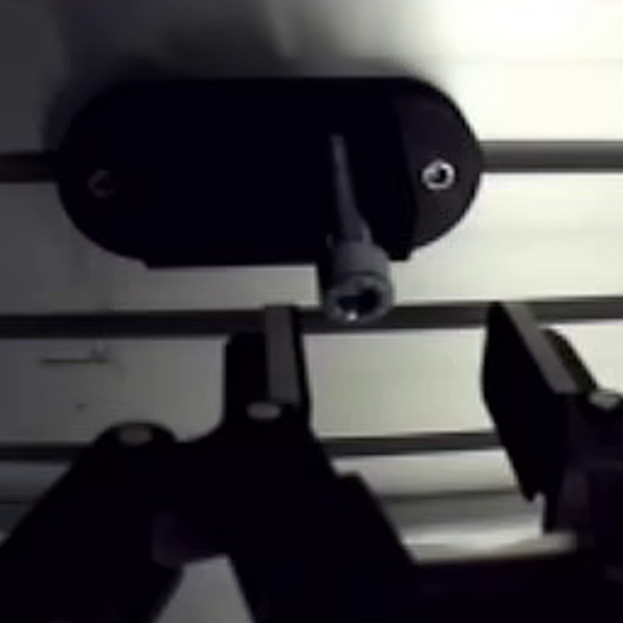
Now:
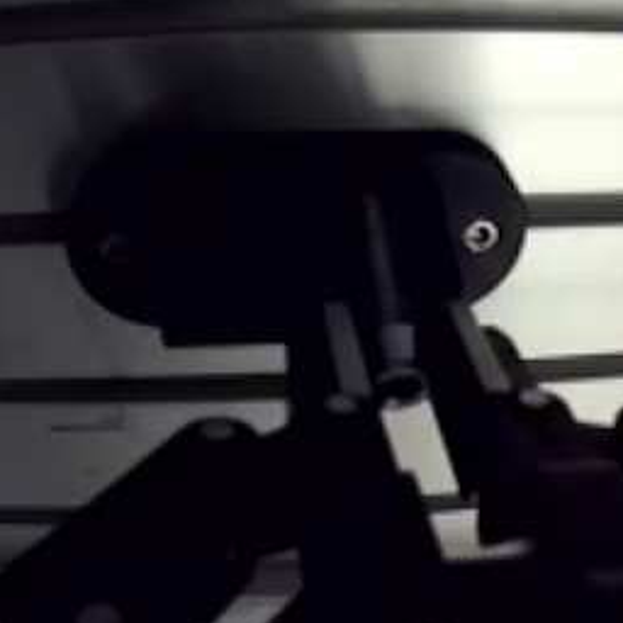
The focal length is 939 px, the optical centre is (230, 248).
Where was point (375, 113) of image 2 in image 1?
[342, 62]
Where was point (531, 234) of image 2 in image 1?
[487, 178]
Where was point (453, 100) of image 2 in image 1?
[415, 51]
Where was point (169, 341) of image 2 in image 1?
[153, 271]
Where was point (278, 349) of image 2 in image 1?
[252, 286]
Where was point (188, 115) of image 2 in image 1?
[169, 61]
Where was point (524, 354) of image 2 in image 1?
[485, 296]
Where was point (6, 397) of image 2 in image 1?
out of view
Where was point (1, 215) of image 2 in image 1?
out of view
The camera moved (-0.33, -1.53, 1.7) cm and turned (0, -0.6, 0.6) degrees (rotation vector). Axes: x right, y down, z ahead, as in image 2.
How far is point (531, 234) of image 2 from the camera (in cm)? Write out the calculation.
Match in image 1: (487, 178)
Lens distortion: too large to triangulate
Depth ≈ 21.9 cm
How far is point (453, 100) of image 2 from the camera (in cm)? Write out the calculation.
Match in image 1: (415, 51)
Lens distortion: too large to triangulate
Depth ≈ 19.9 cm
